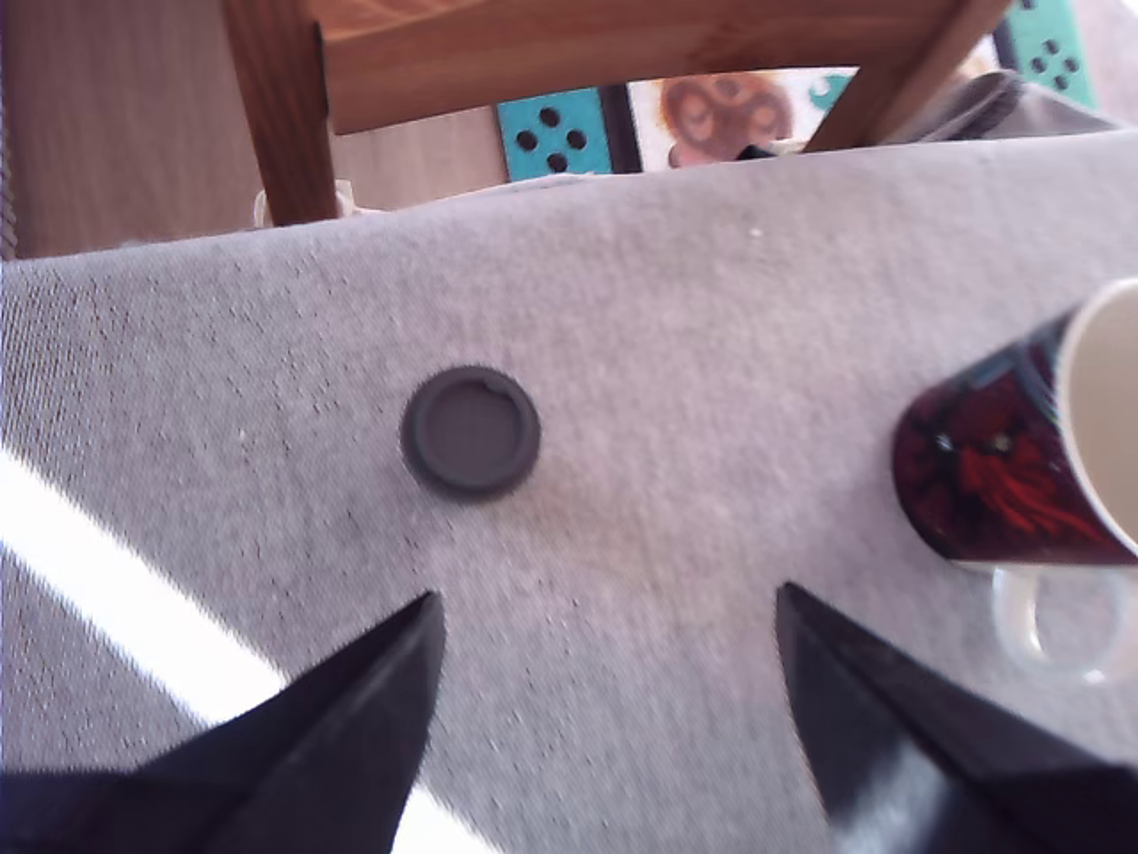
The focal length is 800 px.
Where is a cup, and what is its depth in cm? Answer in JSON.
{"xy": [1025, 454], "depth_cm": 21.2}
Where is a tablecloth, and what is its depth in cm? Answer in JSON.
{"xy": [712, 356], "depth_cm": 26.4}
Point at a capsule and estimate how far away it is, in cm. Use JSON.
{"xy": [472, 433], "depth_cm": 19.8}
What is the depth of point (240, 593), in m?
0.21
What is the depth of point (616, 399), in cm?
25.3
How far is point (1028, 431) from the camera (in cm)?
21.0
